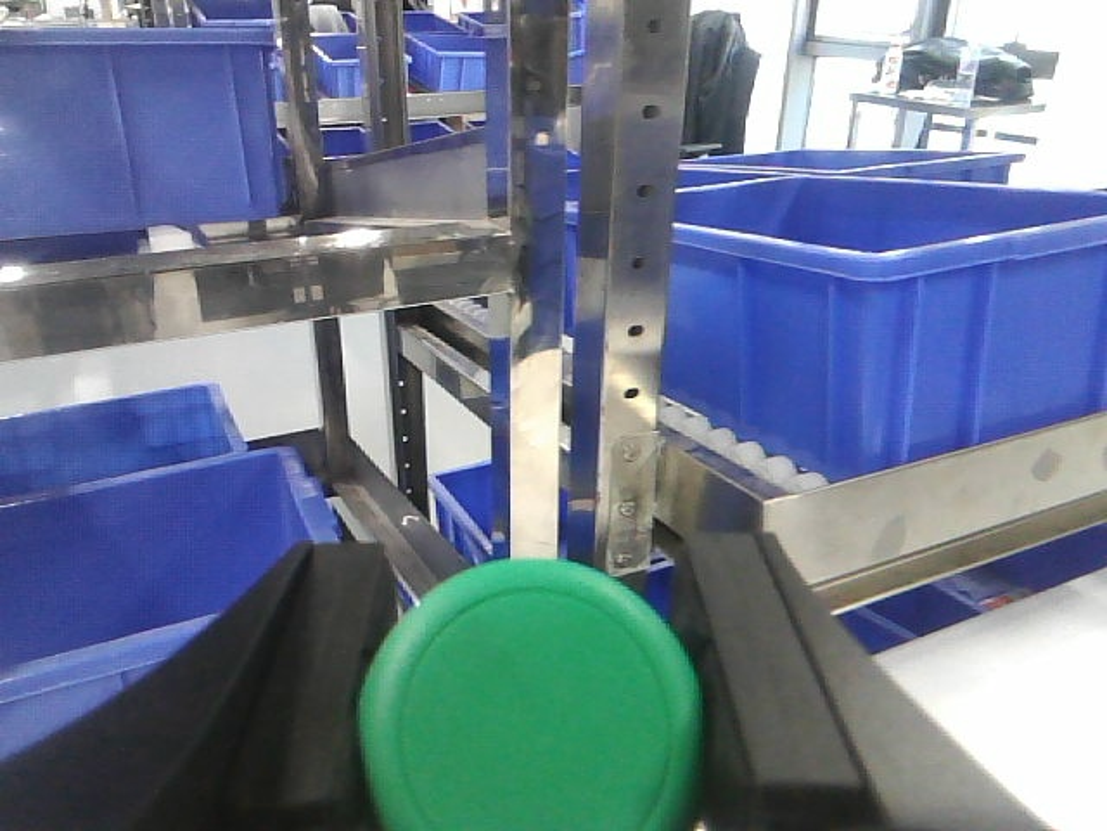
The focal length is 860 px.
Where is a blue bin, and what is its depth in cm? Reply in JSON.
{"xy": [121, 563], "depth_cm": 78.2}
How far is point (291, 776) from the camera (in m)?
0.078
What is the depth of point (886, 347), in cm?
54.9
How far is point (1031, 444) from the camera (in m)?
0.617
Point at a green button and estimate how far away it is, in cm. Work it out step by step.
Pixel: (531, 696)
Edge pixels: (362, 695), (697, 695)
Apparent size = 697 - 362 = 335 px
Actual size ≈ 3.5 cm
Distance from the camera = focal length × actual size / apparent size = 860 × 3.5 / 335 = 9.0 cm
